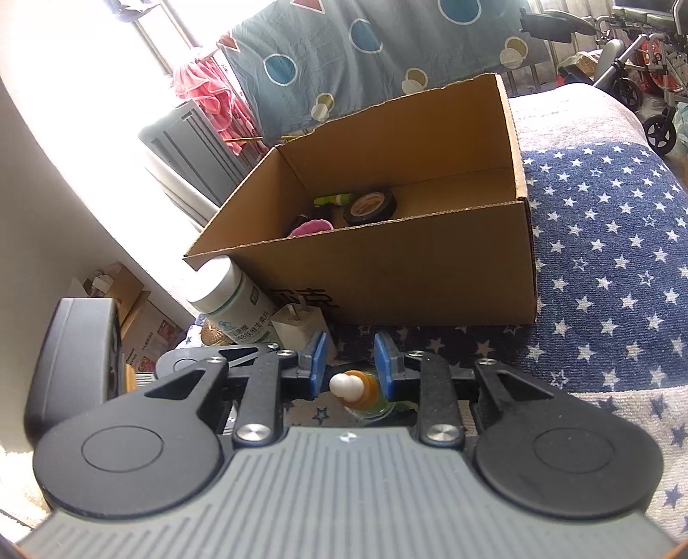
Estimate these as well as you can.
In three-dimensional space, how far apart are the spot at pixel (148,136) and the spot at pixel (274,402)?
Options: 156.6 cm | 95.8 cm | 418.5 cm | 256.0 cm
156.6 cm
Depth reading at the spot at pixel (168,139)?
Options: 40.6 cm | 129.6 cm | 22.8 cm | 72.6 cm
129.6 cm
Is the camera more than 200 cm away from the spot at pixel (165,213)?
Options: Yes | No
No
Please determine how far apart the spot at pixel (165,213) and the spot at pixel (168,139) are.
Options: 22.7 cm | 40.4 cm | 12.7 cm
40.4 cm
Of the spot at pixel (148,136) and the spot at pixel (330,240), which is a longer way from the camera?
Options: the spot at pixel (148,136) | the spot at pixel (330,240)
the spot at pixel (148,136)
